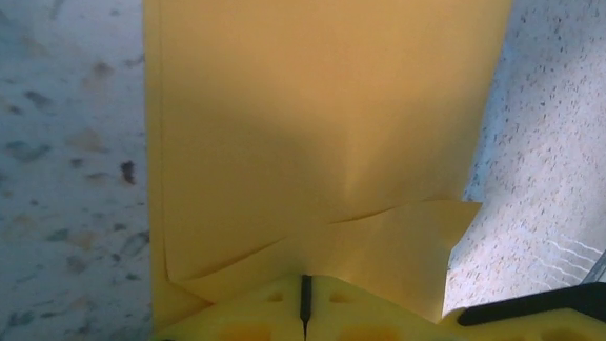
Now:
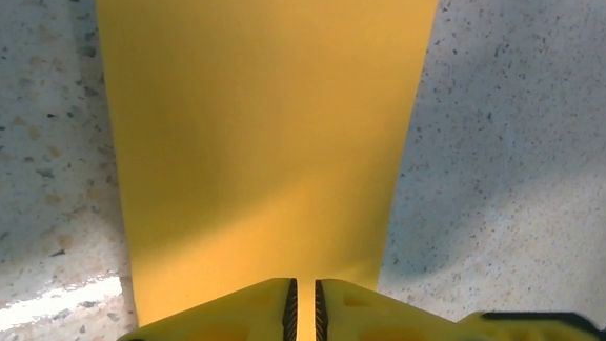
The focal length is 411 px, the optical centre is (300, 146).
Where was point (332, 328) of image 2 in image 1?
on the gripper
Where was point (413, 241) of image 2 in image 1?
[490, 90]
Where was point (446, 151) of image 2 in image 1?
out of view
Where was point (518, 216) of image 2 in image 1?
[581, 89]
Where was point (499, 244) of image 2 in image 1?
[560, 124]
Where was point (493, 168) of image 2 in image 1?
[575, 8]
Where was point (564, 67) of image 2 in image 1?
out of view
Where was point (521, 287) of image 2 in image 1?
[566, 187]
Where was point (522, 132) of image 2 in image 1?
out of view
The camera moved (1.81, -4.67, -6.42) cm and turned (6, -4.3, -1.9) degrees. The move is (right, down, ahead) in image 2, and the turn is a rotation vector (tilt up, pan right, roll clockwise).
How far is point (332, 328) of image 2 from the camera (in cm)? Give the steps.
In image 1: it moves with the camera, so can't triangulate
Depth ≈ 6.6 cm
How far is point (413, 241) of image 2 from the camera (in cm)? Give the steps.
In image 1: (490, 90)
Lens distortion: small
Corrected for the turn = (490, 90) rotated by (-6, 4.3, 1.9) degrees = (528, 139)
Parallax in x = 528 - 413 = 115 px
Pixels from centre = 528 - 300 = 228 px
Depth = (focal length * move right - pixels from centre * move ahead) / parallax = (411 * 1.81 - 228 * (-6.42)) / 115 = (743.91 - (-1463.76)) / 115 = 2207.67 / 115 = 19.2 cm
